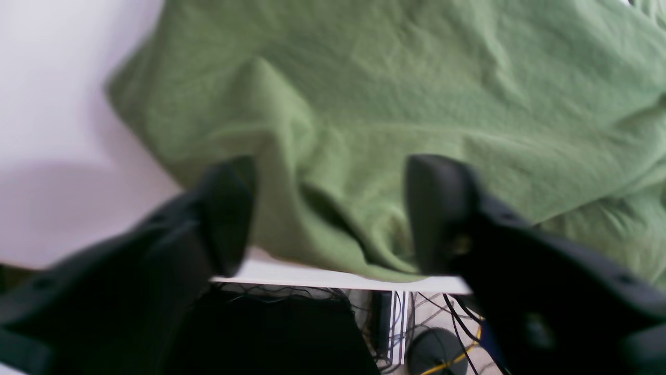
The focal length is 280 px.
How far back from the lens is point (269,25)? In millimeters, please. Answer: 198 mm
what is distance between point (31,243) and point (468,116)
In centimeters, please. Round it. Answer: 31 cm
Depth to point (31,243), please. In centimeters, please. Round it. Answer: 18 cm
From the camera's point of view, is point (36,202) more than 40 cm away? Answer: no
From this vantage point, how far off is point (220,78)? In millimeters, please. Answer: 170 mm
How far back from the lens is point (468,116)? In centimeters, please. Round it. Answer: 20 cm
